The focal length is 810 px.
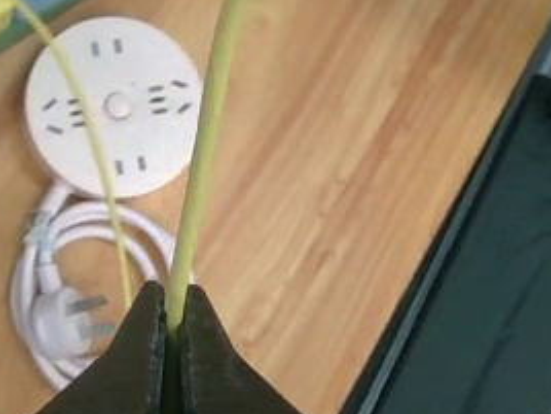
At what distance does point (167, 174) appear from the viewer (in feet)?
1.444

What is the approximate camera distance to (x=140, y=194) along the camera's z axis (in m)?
0.434

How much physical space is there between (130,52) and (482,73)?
9.89 inches

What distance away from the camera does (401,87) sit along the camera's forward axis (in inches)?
21.10

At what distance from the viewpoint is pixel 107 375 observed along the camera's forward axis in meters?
0.099

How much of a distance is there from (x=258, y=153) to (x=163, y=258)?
0.088 m

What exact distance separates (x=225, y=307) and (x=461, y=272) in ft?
0.533

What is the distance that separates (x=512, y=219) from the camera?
21.94 inches

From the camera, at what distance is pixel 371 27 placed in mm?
530

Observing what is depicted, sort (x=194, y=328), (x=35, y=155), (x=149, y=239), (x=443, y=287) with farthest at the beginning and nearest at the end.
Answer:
(x=443, y=287) > (x=149, y=239) > (x=35, y=155) > (x=194, y=328)

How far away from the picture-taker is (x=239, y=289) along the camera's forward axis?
483 mm

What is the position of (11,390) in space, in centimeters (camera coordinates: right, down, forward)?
(-14.5, 10.0, 42.7)

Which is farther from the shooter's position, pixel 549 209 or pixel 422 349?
pixel 549 209

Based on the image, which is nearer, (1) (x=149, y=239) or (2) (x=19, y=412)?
(2) (x=19, y=412)

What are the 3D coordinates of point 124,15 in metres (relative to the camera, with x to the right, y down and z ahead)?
(-0.089, -0.113, 0.466)

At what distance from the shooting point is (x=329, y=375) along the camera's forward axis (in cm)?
50.1

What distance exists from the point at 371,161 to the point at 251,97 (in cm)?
8.9
